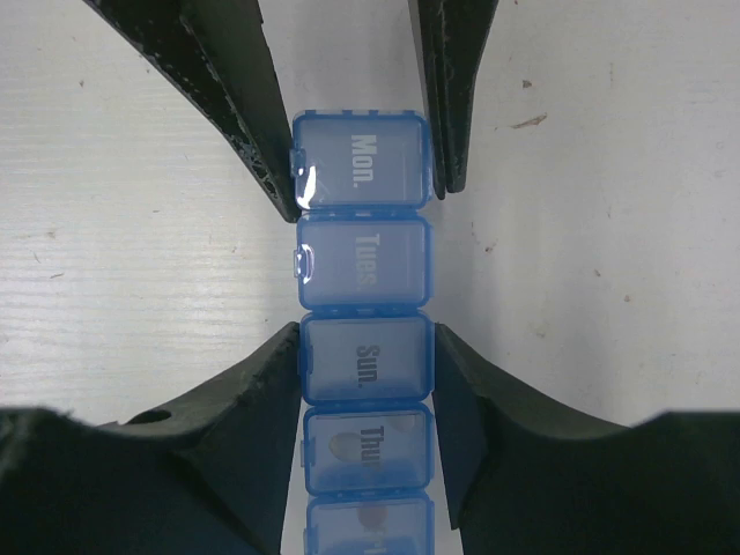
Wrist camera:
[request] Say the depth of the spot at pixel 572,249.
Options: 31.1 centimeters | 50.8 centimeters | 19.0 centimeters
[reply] 19.0 centimeters
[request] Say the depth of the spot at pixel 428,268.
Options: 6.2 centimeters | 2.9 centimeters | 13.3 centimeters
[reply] 13.3 centimeters
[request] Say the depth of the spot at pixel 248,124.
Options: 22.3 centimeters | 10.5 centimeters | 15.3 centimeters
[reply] 10.5 centimeters
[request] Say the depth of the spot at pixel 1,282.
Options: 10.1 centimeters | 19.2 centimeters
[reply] 19.2 centimeters
